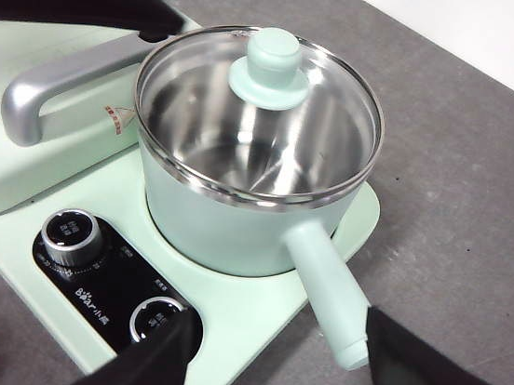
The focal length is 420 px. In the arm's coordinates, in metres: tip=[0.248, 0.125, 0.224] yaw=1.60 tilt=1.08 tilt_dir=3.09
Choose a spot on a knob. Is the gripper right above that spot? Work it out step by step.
Knob: pixel (71, 234)
Spot straight below the gripper: below the image
Offset right in the image ~ -0.114 m
Offset up in the image ~ 0.106 m
Image right, in the arm's axes = (cos(yaw), sin(yaw)) = (cos(1.60), sin(1.60)) = (-0.029, 1.000)
Image up, in the arm's axes = (-sin(yaw), cos(yaw)) = (-1.000, -0.029)
Move = offset right * image right + offset up * image up = -0.114 * (-0.029, 1.000) + 0.106 * (-1.000, -0.029) = (-0.103, -0.117) m
Goal = tip + move = (0.248, 0.125) + (-0.103, -0.117) = (0.145, 0.008) m
Length of the move = sqrt((-0.103)**2 + (-0.117)**2) = 0.156 m
Lined up (within 0.02 m)? 0.156 >= 0.02, so no
